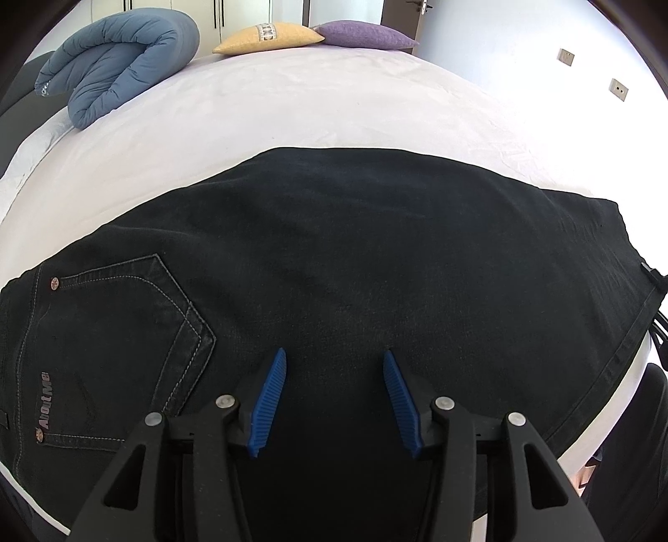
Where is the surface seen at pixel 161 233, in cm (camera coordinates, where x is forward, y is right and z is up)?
(13.5, -11.2, 3.4)

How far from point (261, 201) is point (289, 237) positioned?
1.31 inches

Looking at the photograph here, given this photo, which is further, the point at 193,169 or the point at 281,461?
the point at 193,169

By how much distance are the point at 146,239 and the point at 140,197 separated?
9.9cm

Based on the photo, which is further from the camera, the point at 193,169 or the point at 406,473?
the point at 193,169

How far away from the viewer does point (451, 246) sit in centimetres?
14.3

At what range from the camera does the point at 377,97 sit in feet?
0.97

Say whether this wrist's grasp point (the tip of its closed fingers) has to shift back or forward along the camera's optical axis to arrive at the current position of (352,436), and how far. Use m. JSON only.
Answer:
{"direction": "back", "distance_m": 0.033}

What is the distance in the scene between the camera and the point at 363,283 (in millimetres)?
130

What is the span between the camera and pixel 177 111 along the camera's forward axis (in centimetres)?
28.3

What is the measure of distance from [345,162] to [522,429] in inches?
7.43

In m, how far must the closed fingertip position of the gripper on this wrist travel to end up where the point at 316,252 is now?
0.05

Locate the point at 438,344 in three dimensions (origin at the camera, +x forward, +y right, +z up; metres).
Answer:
(0.117, 0.050, -0.029)

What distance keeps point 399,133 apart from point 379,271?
0.669ft

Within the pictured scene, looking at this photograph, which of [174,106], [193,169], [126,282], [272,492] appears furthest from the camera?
[174,106]

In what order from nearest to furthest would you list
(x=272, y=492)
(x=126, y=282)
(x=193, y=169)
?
(x=272, y=492) → (x=126, y=282) → (x=193, y=169)

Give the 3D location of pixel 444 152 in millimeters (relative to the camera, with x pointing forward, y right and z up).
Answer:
(237, 119, 147)

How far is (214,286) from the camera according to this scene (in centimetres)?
12.4

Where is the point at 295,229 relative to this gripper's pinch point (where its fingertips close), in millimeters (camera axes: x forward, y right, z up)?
(12, -23, 67)

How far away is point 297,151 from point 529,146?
1.173ft

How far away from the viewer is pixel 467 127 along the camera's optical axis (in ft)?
0.89

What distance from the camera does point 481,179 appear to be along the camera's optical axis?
6.92 inches

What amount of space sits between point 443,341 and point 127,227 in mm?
223

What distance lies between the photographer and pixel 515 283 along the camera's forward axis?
0.440ft

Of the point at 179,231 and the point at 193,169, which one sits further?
the point at 193,169

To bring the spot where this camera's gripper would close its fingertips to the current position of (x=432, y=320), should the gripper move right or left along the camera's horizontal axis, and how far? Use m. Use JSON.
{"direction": "right", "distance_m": 0.049}

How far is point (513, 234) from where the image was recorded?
152 mm
